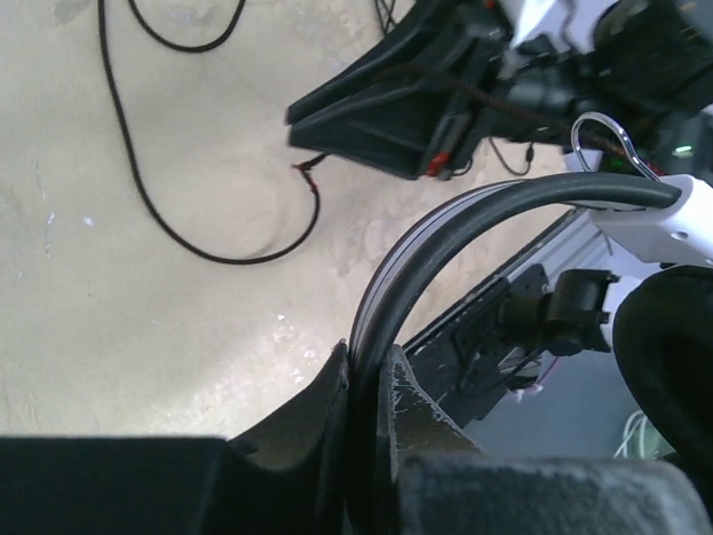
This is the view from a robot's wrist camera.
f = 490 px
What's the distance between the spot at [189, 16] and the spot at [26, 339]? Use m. 0.276 metres
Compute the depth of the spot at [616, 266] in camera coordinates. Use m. 0.791 metres
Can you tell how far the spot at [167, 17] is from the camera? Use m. 0.406 metres
